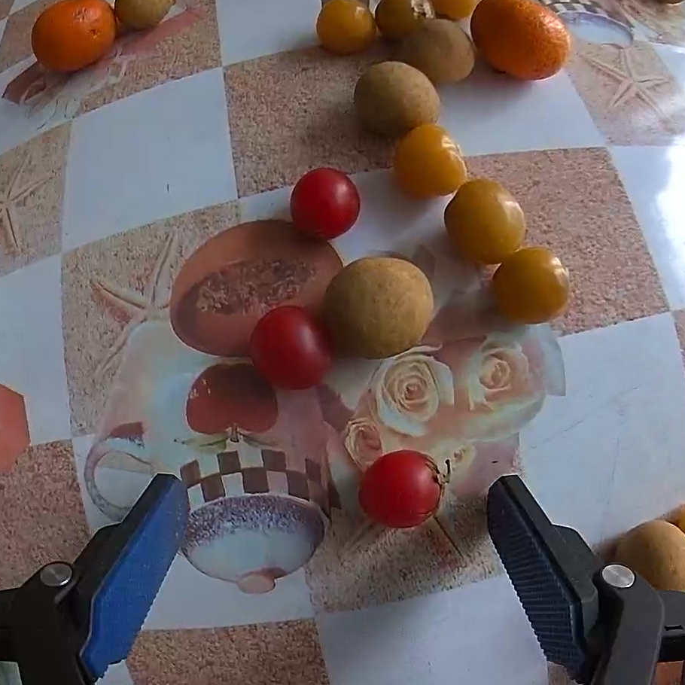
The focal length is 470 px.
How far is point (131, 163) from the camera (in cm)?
14.5
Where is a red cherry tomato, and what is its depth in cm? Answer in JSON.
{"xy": [325, 203], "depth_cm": 12.1}
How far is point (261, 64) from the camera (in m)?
0.15
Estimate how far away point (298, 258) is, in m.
0.14
